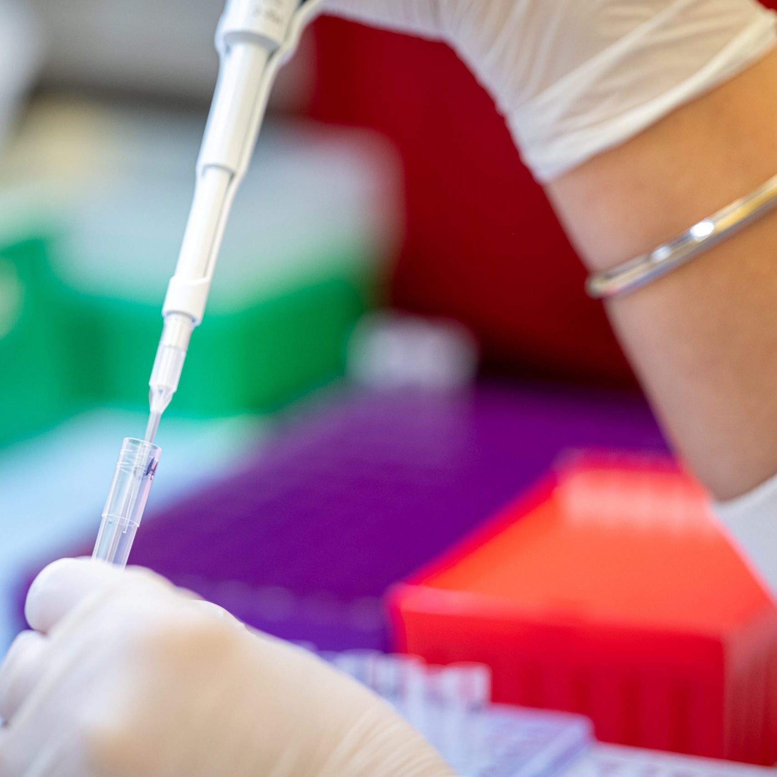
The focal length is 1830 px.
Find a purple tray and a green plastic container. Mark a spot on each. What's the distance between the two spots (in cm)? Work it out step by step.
Purple tray: at (372, 502), depth ≈ 72.2 cm
Green plastic container: at (256, 276), depth ≈ 89.7 cm
Difference in the image plane ≈ 11.6 cm
Depth difference = 89.7 − 72.2 = 17.5 cm
Straight-line distance = √(difference in the image plane² + depth difference²) = √(11.6² + 17.5²) = 21.0 cm
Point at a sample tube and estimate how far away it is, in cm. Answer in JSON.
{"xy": [126, 501], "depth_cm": 43.2}
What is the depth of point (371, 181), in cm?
102.7
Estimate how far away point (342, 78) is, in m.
1.053
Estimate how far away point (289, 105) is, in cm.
106.4
